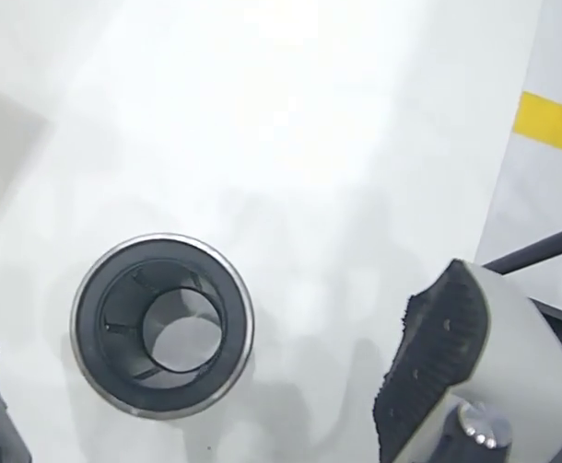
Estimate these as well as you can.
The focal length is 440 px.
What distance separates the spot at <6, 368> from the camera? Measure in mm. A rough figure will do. 166
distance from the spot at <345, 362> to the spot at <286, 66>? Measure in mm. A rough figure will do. 136
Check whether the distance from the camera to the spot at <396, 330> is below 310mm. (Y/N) Y
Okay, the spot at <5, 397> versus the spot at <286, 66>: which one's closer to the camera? spot at <5, 397>
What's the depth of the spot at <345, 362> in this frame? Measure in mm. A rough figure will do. 182
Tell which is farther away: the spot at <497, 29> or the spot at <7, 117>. spot at <497, 29>
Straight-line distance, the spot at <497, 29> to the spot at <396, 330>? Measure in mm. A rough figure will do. 152
